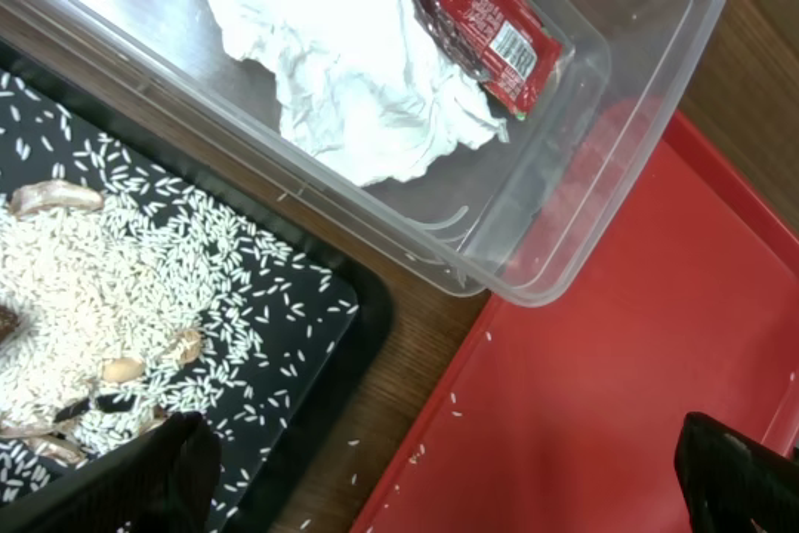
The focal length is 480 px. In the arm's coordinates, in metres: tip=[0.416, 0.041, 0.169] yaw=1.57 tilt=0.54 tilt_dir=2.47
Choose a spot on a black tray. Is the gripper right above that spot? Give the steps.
Black tray: at (321, 348)
Going straight down, the gripper lands at: (331, 315)
Gap right in the image ~ -0.006 m
Gap up in the image ~ -0.018 m
Image right, in the arm's axes = (cos(yaw), sin(yaw)) = (cos(1.57), sin(1.57)) = (0.001, 1.000)
Image up, in the arm's axes = (-sin(yaw), cos(yaw)) = (-1.000, 0.001)
Move = gap right * image right + gap up * image up = -0.006 * (0.001, 1.000) + (-0.018) * (-1.000, 0.001) = (0.018, -0.006) m
Target = tip + move = (0.416, 0.041) + (0.018, -0.006) = (0.434, 0.035) m
Length of the move = sqrt(0.018**2 + (-0.006)**2) = 0.019 m
Lined up (within 0.02 m)? 0.019 < 0.02, so yes
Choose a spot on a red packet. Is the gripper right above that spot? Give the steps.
Red packet: at (490, 36)
Going straight down, the gripper lands at: (331, 315)
Gap right in the image ~ 0.083 m
Gap up in the image ~ 0.153 m
Image right, in the arm's axes = (cos(yaw), sin(yaw)) = (cos(1.57), sin(1.57)) = (0.001, 1.000)
Image up, in the arm's axes = (-sin(yaw), cos(yaw)) = (-1.000, 0.001)
Move = gap right * image right + gap up * image up = 0.083 * (0.001, 1.000) + 0.153 * (-1.000, 0.001) = (-0.153, 0.083) m
Target = tip + move = (0.416, 0.041) + (-0.153, 0.083) = (0.263, 0.124) m
Length of the move = sqrt((-0.153)**2 + 0.083**2) = 0.174 m
Lined up (within 0.02 m)? 0.174 >= 0.02, so no
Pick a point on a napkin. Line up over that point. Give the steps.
Napkin: at (367, 102)
Going straight down, the gripper lands at: (331, 315)
Gap right in the image ~ 0.016 m
Gap up in the image ~ 0.111 m
Image right, in the arm's axes = (cos(yaw), sin(yaw)) = (cos(1.57), sin(1.57)) = (0.001, 1.000)
Image up, in the arm's axes = (-sin(yaw), cos(yaw)) = (-1.000, 0.001)
Move = gap right * image right + gap up * image up = 0.016 * (0.001, 1.000) + 0.111 * (-1.000, 0.001) = (-0.111, 0.016) m
Target = tip + move = (0.416, 0.041) + (-0.111, 0.016) = (0.305, 0.057) m
Length of the move = sqrt((-0.111)**2 + 0.016**2) = 0.112 m
Lined up to begin with (within 0.02 m)? 0.112 >= 0.02, so no
